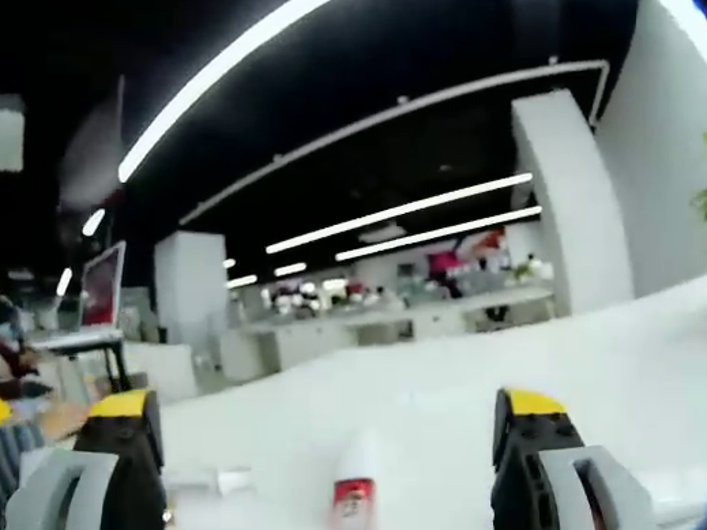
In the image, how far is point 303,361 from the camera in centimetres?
285.2

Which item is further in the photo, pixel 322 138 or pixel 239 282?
pixel 239 282

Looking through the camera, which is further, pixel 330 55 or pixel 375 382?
pixel 330 55

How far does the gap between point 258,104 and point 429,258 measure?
153.05 inches

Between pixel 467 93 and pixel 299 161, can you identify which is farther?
pixel 299 161

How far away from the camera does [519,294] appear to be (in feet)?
7.429

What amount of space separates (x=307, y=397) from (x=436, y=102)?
2884 millimetres

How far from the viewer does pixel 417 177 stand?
13.457 feet

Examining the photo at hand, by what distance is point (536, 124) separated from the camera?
2.135m

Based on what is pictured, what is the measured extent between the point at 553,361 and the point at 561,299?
2.387 metres

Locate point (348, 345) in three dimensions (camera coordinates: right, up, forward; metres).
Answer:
(-0.048, -0.813, 2.858)

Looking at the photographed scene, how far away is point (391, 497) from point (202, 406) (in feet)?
1.644

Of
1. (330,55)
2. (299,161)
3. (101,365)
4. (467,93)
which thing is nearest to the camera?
(101,365)

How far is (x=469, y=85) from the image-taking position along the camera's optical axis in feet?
6.979

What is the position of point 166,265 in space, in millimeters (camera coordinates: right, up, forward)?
(-3197, 9, 4248)

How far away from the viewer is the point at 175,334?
3.904 meters

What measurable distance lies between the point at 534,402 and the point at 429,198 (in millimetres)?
4910

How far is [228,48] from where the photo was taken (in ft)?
4.314

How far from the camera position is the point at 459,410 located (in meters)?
0.377

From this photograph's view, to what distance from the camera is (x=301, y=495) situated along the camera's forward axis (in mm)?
220

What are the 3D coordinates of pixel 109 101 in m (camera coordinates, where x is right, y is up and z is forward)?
(-0.663, 0.466, 0.488)

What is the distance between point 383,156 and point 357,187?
0.873 meters

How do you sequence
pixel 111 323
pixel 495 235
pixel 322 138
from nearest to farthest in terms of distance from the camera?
pixel 111 323, pixel 322 138, pixel 495 235
